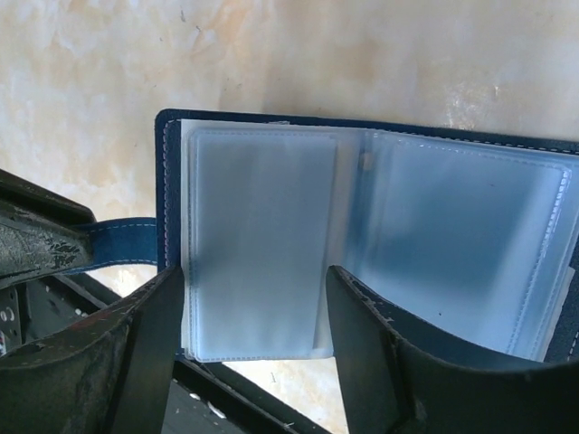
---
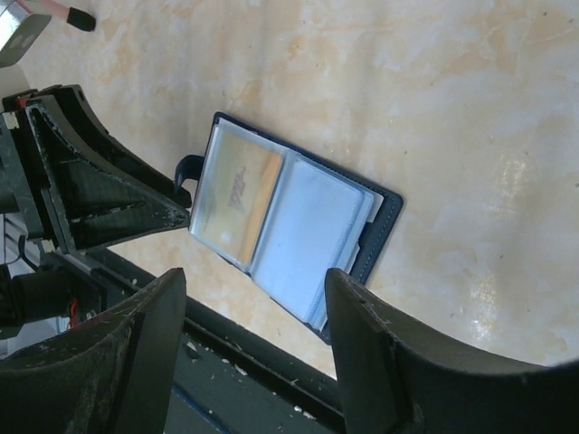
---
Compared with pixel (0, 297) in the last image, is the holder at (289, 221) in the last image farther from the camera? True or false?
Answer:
False.
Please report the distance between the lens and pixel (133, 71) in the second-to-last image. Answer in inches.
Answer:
8.2 in.
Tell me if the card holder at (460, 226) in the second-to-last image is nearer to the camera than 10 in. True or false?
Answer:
True.
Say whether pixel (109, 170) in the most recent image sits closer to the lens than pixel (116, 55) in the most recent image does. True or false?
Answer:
True.
